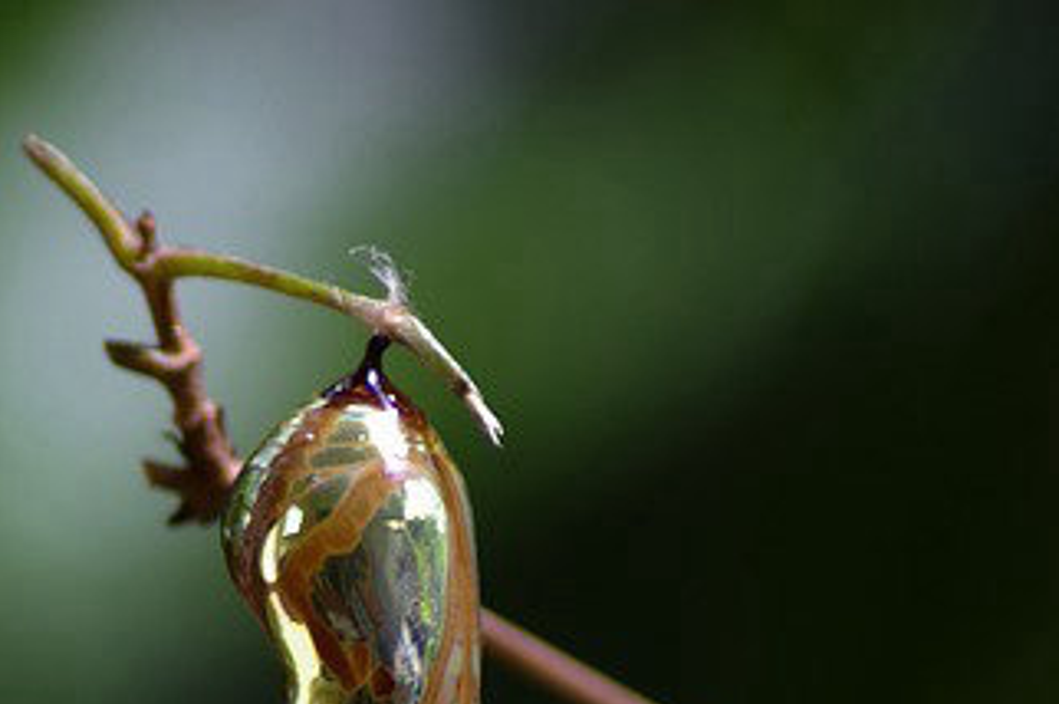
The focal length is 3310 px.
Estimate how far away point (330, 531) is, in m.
0.117
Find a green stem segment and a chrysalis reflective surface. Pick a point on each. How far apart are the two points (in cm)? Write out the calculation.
Green stem segment: pixel (264, 277), depth ≈ 11.3 cm
Chrysalis reflective surface: pixel (366, 616), depth ≈ 11.9 cm
Difference in the image plane ≈ 1.2 cm
Depth difference = 11.9 − 11.3 = 0.6 cm
Distance = √(difference in the image plane² + depth difference²) = √(1.2² + 0.6²) = 1.3 cm
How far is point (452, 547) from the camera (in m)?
0.119
